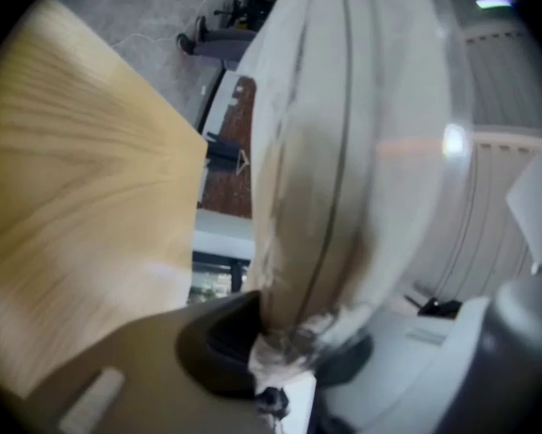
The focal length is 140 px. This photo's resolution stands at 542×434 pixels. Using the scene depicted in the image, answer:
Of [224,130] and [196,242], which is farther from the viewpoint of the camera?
[224,130]

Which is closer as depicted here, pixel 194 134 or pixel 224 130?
pixel 194 134

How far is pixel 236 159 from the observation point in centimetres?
216.7

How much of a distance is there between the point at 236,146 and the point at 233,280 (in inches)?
74.84

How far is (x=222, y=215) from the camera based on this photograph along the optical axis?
7.940ft

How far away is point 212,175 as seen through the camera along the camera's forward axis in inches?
92.51

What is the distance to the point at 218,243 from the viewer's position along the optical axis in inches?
59.28

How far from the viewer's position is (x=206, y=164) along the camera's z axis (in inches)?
89.48

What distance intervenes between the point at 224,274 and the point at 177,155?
1585 millimetres

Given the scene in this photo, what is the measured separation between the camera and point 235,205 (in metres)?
2.587

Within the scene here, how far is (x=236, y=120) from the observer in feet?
7.315

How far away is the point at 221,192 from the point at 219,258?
1330mm

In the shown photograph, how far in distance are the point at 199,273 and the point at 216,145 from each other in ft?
5.974

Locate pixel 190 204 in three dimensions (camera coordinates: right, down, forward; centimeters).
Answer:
(-25.2, -4.1, 41.2)

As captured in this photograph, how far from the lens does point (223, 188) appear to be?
2.459 m

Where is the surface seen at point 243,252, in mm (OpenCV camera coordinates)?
(-320, 413, 1611)
